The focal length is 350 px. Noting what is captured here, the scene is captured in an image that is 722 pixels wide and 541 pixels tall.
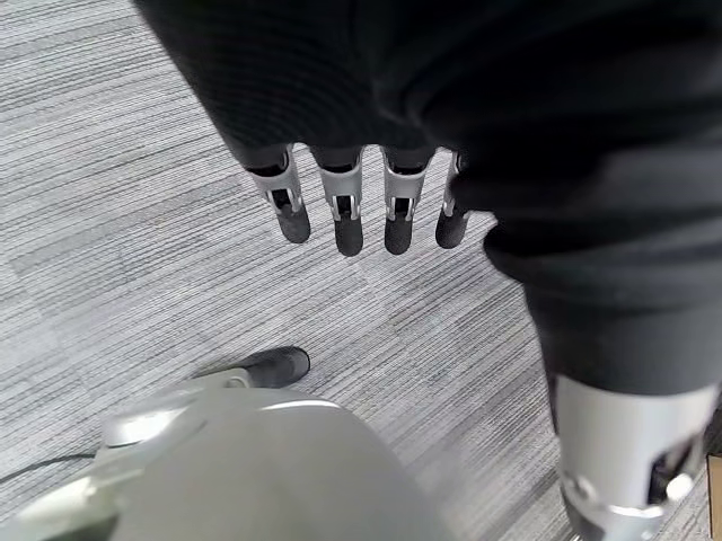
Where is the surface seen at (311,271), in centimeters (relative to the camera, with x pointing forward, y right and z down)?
(56.4, -9.1, -3.2)

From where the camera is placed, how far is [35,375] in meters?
0.447

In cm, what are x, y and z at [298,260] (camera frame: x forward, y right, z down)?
(56.1, -11.2, -4.8)

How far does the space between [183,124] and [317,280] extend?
0.315 m

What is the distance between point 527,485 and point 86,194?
2.663 ft

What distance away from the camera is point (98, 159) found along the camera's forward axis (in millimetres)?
506

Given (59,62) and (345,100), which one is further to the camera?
(59,62)

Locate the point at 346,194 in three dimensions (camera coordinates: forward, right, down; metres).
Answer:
(0.151, -0.009, -0.041)

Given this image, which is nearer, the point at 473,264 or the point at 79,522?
the point at 79,522

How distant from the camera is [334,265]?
1.890 feet

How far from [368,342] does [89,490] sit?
16.07 inches

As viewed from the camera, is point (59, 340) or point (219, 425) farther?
point (59, 340)

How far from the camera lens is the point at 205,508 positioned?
0.162 meters

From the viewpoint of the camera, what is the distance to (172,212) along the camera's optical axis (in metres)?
0.520

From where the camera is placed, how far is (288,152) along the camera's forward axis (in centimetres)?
11.1

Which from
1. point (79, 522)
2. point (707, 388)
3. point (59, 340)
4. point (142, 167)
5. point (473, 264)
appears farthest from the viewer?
point (473, 264)

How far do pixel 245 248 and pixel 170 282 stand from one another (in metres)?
0.113

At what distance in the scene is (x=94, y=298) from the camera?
47.7cm

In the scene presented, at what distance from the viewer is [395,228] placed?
18.2cm

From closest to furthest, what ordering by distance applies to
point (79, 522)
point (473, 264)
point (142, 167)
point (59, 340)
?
point (79, 522) → point (59, 340) → point (142, 167) → point (473, 264)

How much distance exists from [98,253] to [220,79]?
54.1 cm

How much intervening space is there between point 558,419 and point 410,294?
52.5 cm

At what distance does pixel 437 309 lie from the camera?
2.005 ft
